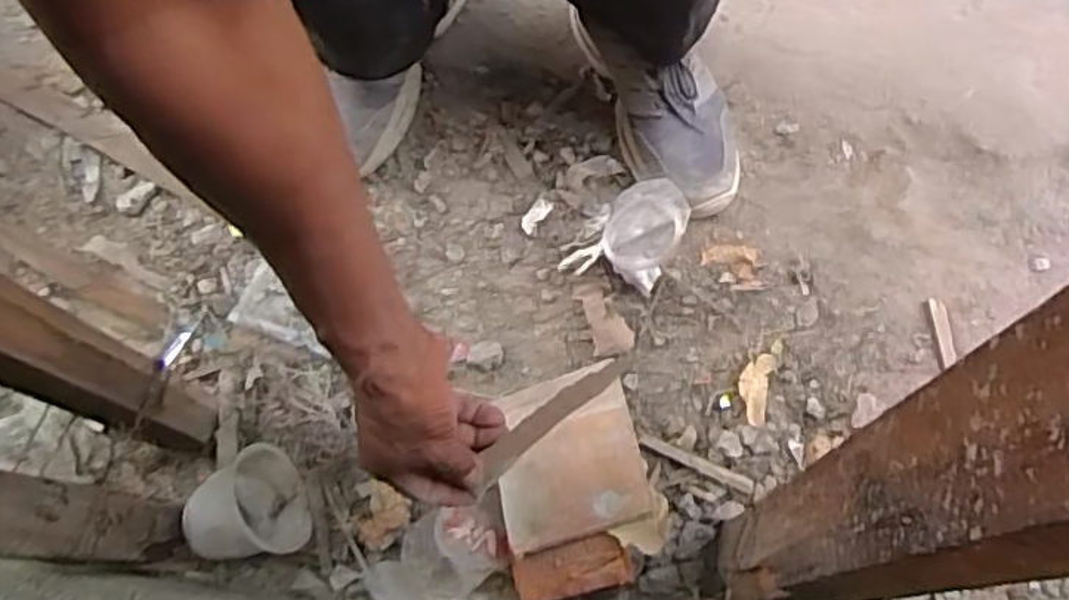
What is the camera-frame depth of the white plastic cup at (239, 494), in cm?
67.3
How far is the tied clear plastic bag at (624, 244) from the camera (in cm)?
74.8
